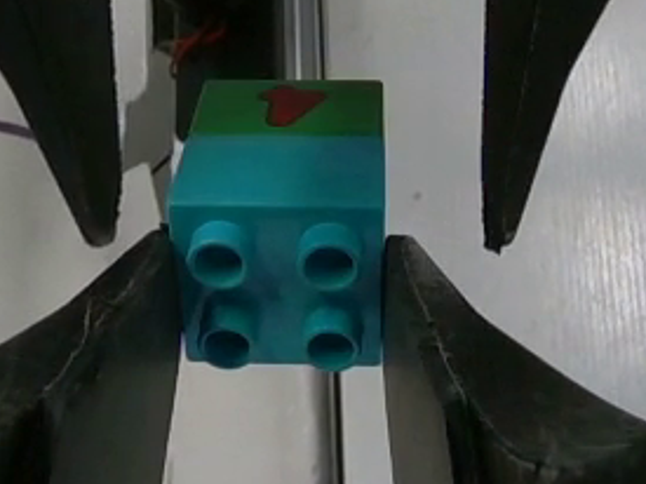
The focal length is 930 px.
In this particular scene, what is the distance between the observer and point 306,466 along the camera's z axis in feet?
1.432

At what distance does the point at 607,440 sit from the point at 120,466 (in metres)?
0.054

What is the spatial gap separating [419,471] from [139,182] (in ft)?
1.521

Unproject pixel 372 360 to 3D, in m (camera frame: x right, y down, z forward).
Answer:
(0.008, 0.018, 0.145)

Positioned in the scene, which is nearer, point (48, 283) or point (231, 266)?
point (231, 266)

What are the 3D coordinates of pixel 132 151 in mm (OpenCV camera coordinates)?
(-114, -55, 550)

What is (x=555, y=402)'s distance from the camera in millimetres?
83

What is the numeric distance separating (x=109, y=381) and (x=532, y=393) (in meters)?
0.043

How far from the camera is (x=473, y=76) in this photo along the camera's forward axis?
431mm

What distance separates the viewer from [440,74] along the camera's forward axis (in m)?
0.441

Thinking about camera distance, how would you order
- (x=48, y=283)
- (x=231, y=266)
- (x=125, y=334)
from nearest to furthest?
(x=125, y=334), (x=231, y=266), (x=48, y=283)

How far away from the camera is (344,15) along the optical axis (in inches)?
18.91

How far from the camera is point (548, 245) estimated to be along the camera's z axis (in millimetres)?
396

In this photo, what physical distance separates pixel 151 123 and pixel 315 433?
0.215 meters

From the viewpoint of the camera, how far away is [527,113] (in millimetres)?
140

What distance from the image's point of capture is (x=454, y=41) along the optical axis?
44.0 centimetres

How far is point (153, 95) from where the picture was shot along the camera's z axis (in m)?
0.550

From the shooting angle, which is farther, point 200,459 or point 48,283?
point 48,283

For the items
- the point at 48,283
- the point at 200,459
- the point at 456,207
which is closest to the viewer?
the point at 456,207

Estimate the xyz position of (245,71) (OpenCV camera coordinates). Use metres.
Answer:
(-0.042, -0.092, 0.492)

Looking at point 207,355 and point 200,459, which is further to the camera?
point 200,459

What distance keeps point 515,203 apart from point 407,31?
0.316 m

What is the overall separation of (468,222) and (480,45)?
0.085 m
